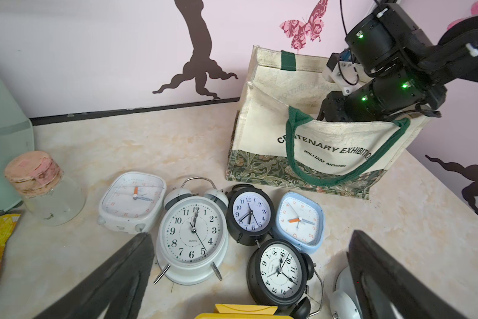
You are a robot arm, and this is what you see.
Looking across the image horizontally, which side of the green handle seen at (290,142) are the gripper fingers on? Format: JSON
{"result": "left"}
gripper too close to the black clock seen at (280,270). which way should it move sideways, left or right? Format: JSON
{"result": "left"}
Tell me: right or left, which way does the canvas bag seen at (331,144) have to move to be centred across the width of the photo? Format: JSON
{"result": "left"}
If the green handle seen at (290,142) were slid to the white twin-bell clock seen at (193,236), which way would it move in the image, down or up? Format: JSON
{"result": "down"}
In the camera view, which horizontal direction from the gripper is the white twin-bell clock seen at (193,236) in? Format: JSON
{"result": "left"}
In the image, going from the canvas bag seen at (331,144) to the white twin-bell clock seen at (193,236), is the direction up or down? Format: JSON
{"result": "down"}
